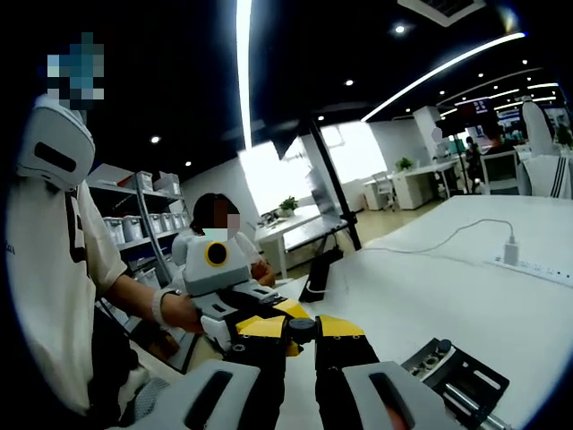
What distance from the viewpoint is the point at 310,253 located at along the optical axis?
11.246ft

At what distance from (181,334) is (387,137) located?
639.4cm

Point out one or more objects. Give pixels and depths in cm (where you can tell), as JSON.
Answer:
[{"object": "small dark rubber stopper", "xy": [302, 329], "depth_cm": 10.2}, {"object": "vise", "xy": [451, 362]}]

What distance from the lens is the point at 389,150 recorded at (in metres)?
4.841

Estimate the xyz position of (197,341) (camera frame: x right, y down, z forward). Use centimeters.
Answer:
(-109.4, 125.7, 160.7)

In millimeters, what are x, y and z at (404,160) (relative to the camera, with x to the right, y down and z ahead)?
(2463, -1533, 3662)

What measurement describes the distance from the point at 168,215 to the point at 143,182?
0.709 m

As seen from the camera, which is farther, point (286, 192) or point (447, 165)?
point (286, 192)

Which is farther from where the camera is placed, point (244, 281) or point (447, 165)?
point (447, 165)

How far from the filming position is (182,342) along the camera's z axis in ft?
4.474

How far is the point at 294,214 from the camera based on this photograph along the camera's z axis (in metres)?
3.405

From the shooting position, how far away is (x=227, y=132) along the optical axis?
3.445 metres

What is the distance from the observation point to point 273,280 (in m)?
0.980

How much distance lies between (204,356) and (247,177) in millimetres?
3995

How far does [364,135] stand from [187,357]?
19.885 ft

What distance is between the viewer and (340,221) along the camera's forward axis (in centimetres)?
77.2

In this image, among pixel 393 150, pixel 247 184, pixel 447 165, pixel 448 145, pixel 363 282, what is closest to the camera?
pixel 363 282

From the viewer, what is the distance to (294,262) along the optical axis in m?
3.219
